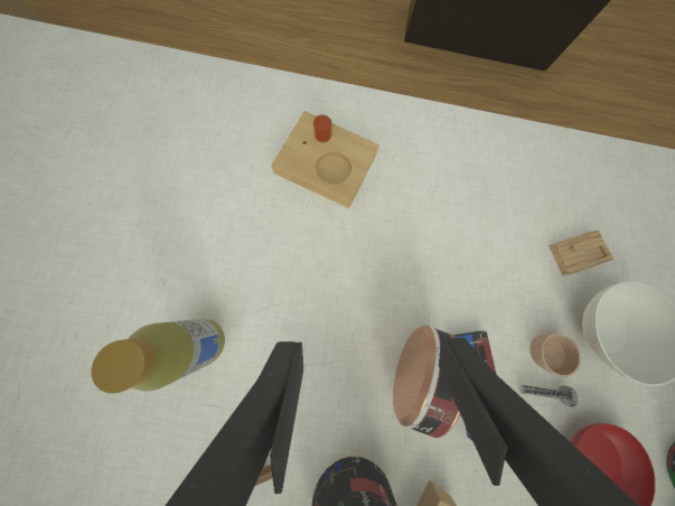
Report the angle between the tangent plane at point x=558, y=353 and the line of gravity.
88 deg

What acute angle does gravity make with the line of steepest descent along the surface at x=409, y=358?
0 deg

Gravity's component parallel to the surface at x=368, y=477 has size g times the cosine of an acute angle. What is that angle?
0 deg

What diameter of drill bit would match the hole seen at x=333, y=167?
0.040 m

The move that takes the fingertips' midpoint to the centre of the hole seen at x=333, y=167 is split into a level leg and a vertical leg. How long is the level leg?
0.170 m

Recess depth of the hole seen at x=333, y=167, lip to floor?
0.009 m

